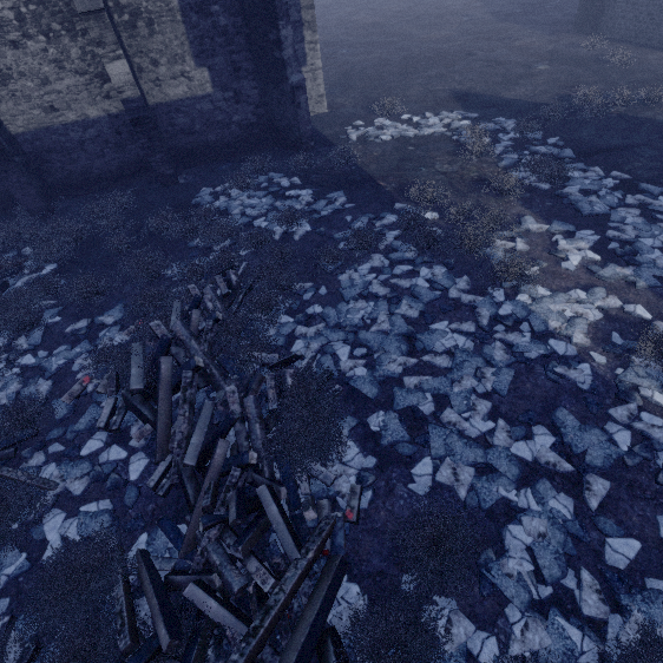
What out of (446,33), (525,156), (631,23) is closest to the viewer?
(525,156)

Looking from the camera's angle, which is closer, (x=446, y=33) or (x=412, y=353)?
(x=412, y=353)

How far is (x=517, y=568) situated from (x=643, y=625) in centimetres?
131

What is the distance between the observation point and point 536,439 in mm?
5596

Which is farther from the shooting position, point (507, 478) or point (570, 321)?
point (570, 321)

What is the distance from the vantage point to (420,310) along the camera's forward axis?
7840 millimetres

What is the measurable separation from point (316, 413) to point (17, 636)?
460 cm

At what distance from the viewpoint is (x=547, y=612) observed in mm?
4213

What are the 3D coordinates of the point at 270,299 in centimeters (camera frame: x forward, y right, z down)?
(815, -128, -68)

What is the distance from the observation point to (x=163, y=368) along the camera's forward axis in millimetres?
6907

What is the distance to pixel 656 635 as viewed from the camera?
3.76 metres

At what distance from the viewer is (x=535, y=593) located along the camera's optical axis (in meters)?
4.32

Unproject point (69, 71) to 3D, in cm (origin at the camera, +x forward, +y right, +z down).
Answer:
(1206, -794, -787)

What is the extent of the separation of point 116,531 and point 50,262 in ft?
29.1

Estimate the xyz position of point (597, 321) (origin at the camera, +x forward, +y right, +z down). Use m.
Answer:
(7.11, 5.14, -0.19)

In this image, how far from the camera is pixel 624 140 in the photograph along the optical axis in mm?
11962

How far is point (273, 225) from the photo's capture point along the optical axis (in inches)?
432

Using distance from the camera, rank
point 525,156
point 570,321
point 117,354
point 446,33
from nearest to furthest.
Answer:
point 570,321 < point 117,354 < point 525,156 < point 446,33

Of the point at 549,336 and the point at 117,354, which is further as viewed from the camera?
the point at 117,354

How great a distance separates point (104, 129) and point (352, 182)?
8.58 metres

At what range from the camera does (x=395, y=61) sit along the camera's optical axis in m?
21.8

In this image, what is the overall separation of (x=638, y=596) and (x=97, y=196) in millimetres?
16142

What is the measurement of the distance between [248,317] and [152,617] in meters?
5.25
